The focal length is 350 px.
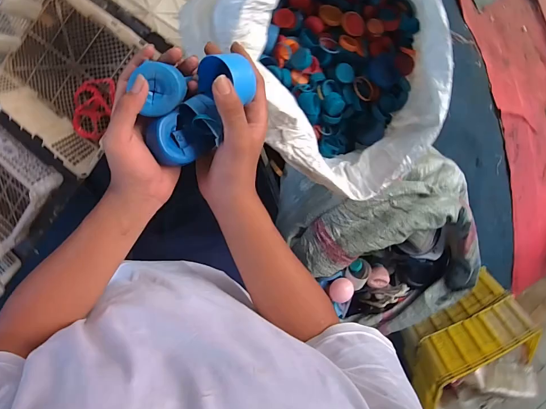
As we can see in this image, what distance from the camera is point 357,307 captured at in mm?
942

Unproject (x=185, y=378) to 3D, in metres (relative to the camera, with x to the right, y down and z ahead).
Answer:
(-0.057, 0.132, 0.232)

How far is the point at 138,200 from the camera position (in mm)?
317

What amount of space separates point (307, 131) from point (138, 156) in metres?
0.22

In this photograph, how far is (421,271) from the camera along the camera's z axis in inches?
34.26

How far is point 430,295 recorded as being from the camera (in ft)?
2.85

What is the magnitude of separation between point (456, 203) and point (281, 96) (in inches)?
20.05

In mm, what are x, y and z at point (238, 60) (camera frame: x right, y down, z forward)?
(-27, -137, 313)

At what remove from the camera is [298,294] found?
40.5 centimetres

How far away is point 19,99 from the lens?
70.5 centimetres

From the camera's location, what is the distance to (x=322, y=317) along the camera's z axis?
412mm

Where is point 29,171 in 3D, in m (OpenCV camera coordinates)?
(-0.620, -0.080, 0.732)

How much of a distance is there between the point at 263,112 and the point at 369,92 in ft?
0.89

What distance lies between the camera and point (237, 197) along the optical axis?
13.58 inches

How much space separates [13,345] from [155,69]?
336mm

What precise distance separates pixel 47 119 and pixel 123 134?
663 mm

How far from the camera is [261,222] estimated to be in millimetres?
369

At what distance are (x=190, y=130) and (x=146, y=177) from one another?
0.06 metres
